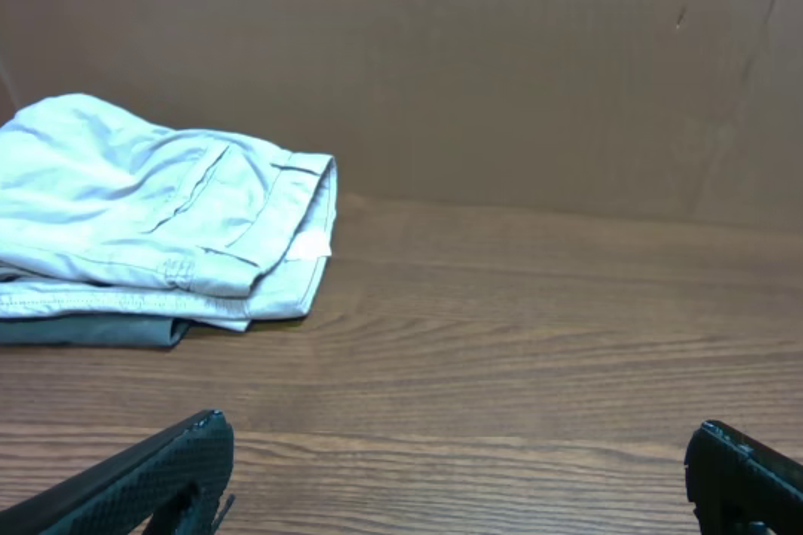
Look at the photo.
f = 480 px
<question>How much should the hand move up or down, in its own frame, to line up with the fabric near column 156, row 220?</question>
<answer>Down 6.3 cm.</answer>
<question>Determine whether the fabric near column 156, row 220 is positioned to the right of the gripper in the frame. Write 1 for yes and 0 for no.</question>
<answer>0</answer>
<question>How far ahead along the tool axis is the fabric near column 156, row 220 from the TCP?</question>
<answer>Approx. 29.2 cm.</answer>
